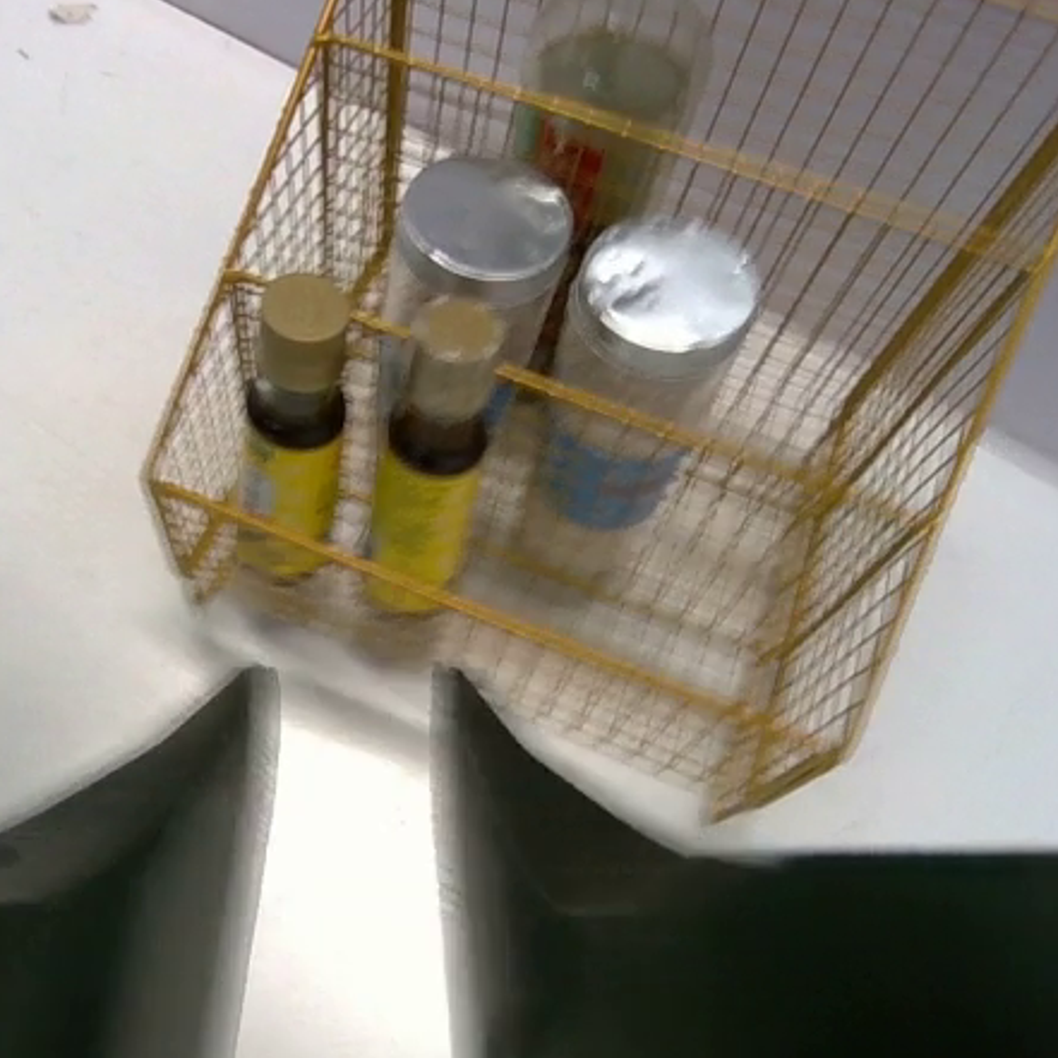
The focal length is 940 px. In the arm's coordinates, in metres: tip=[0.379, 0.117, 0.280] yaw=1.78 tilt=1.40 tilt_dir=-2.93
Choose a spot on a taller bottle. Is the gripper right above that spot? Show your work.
Taller bottle: pixel (627, 56)
Going straight down, the gripper lands at: (348, 946)
Error right in the picture ~ 0.083 m
Error up in the picture ~ 0.248 m
Picture right, in the arm's axes = (cos(yaw), sin(yaw)) = (cos(1.78), sin(1.78)) = (-0.208, 0.978)
Picture up, in the arm's axes = (-sin(yaw), cos(yaw)) = (-0.978, -0.208)
Move = error right * picture right + error up * picture up = 0.083 * (-0.208, 0.978) + 0.248 * (-0.978, -0.208) = (-0.260, 0.030) m
Target = tip + move = (0.379, 0.117) + (-0.260, 0.030) = (0.119, 0.147) m
Length of the move = sqrt((-0.260)**2 + 0.030**2) = 0.262 m
Lined up (within 0.02 m)? 0.262 >= 0.02, so no
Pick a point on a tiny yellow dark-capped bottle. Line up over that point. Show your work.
Tiny yellow dark-capped bottle: pixel (298, 413)
Going straight down, the gripper lands at: (348, 946)
Error right in the picture ~ -0.022 m
Error up in the picture ~ 0.139 m
Picture right, in the arm's axes = (cos(yaw), sin(yaw)) = (cos(1.78), sin(1.78)) = (-0.208, 0.978)
Picture up, in the arm's axes = (-sin(yaw), cos(yaw)) = (-0.978, -0.208)
Move = error right * picture right + error up * picture up = -0.022 * (-0.208, 0.978) + 0.139 * (-0.978, -0.208) = (-0.131, -0.050) m
Target = tip + move = (0.379, 0.117) + (-0.131, -0.050) = (0.248, 0.067) m
Length of the move = sqrt((-0.131)**2 + (-0.050)**2) = 0.140 m
Lined up to begin with (within 0.02 m)? 0.140 >= 0.02, so no
